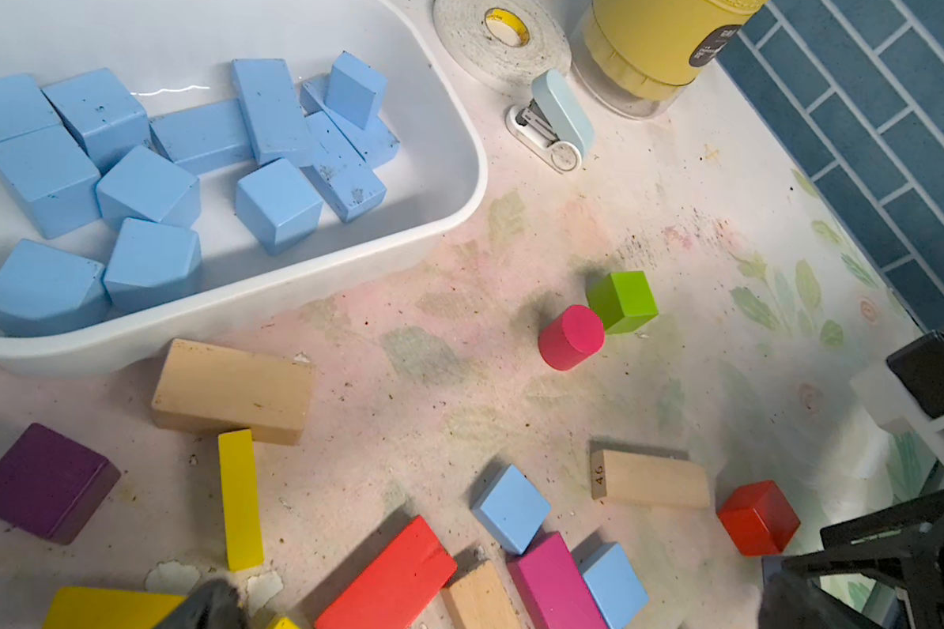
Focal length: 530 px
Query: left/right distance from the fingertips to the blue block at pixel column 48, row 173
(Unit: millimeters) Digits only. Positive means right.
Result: -192
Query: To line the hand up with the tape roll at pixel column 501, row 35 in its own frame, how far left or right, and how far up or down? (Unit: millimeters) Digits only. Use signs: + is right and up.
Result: [3, 59]
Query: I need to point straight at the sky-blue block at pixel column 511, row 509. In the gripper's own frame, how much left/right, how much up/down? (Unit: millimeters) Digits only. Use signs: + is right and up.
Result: [7, -130]
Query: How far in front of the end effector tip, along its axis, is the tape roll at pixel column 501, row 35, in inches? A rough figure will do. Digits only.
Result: 17
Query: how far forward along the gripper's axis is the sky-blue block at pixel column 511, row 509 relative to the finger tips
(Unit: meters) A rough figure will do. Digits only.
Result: 0.13
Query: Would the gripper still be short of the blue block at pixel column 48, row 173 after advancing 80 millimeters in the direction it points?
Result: yes
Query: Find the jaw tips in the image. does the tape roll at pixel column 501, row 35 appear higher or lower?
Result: higher
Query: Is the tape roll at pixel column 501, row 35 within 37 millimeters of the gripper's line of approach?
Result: no
